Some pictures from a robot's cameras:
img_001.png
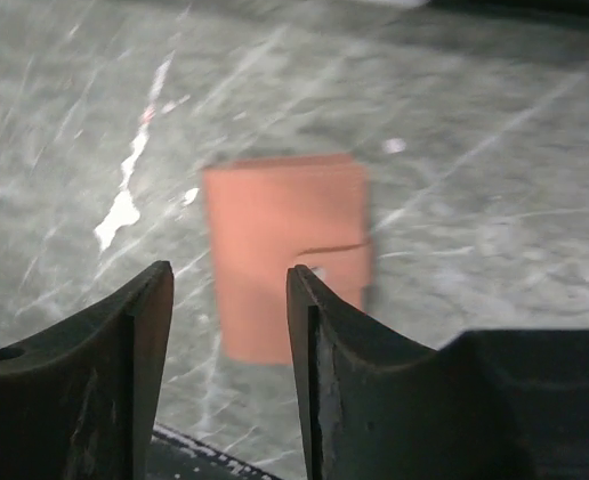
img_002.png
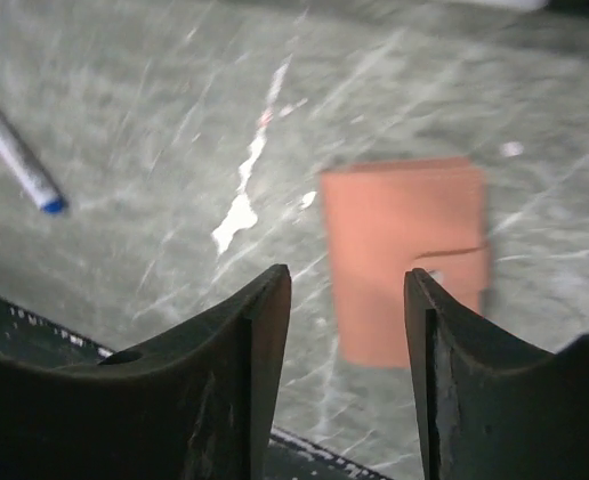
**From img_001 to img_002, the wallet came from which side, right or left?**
Left.

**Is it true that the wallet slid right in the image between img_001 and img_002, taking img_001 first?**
Yes.

